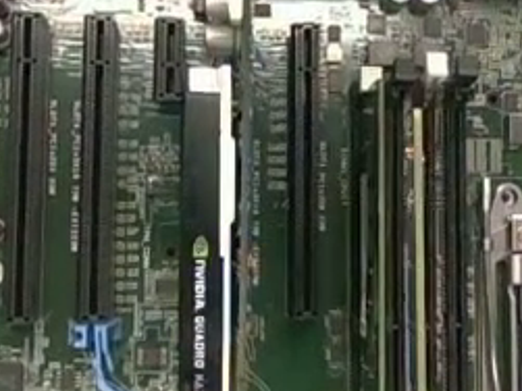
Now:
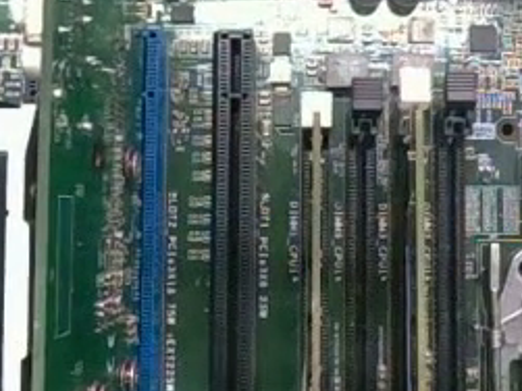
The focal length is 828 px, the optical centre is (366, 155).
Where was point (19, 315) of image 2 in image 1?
[229, 196]
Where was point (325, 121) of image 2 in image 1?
[377, 87]
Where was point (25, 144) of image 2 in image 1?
[230, 89]
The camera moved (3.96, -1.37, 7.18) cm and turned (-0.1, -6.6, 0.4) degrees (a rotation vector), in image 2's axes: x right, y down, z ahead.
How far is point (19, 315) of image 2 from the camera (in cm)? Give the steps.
Same point in image 1: (229, 196)
Lens distortion: small
With the camera's turn undone = (229, 196) rotated by (0.1, 6.6, -0.4) degrees = (326, 195)
Parallax in x = 326 - 19 = 307 px
Pixels from centre = 326 - 366 = -40 px
Depth = (focal length * move right - pixels from centre * move ahead) / parallax = (828 * 3.96 - (-40) * 7.18) / 307 = (3278.88 - (-287.2)) / 307 = 3566.08 / 307 = 11.6 cm
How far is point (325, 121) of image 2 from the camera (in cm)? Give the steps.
Same point in image 1: (377, 87)
Lens distortion: small
With the camera's turn undone = (377, 87) rotated by (0.1, 6.6, -0.4) degrees = (472, 85)
Parallax in x = 472 - 325 = 147 px
Pixels from centre = 472 - 366 = 106 px
Depth = (focal length * move right - pixels from centre * move ahead) / parallax = (828 * 3.96 - 106 * 7.18) / 147 = (3278.88 - 761.08) / 147 = 2517.8 / 147 = 17.1 cm
